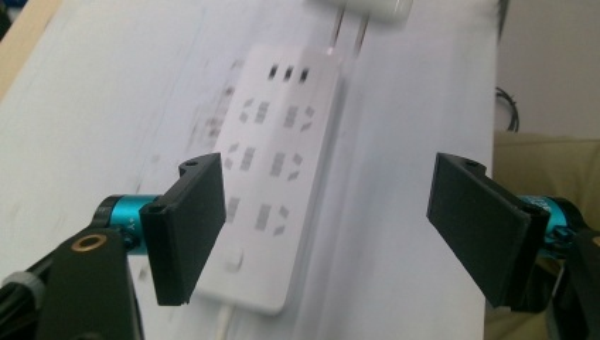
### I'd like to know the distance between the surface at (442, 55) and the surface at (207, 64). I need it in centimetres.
approximately 23.1 cm

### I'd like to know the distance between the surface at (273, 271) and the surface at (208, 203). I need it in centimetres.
approximately 12.6 cm

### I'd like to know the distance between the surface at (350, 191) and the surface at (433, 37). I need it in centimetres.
approximately 17.3 cm

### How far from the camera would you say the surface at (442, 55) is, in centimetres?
approximately 28.3 cm

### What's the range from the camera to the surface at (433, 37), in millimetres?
approximately 291 mm

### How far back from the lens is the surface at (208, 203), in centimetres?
approximately 9.9 cm

